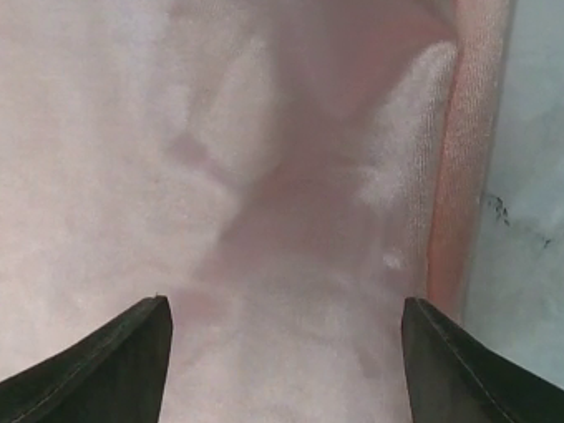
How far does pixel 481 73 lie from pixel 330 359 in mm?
88

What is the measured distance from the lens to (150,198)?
19.2cm

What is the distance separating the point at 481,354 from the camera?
0.339ft

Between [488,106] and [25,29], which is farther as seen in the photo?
[25,29]

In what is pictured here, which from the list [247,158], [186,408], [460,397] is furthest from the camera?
[186,408]

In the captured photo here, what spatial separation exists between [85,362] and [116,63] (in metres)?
0.11

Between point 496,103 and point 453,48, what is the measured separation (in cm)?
1.7

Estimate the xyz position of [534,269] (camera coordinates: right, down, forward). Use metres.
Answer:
(0.065, 0.015, 0.164)

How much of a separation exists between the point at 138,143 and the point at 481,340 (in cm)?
11.1

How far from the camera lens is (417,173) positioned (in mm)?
167

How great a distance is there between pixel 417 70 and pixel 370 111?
0.62 inches

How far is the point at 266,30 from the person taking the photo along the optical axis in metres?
0.17

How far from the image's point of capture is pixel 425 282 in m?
0.17

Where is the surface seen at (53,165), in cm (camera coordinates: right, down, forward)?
(-6.9, -1.4, 20.0)

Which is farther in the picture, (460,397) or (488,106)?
(488,106)

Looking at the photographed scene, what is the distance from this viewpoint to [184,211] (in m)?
0.19

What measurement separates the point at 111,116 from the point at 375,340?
0.10 metres

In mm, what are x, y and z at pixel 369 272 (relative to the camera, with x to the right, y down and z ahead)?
(24, 17, 177)

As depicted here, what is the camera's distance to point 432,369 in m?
0.11

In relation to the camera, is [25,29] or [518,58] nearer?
[518,58]

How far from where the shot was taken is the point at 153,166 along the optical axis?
19.0 cm

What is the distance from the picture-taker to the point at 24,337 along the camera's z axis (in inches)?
8.55

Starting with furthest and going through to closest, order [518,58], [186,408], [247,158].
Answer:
[186,408], [247,158], [518,58]
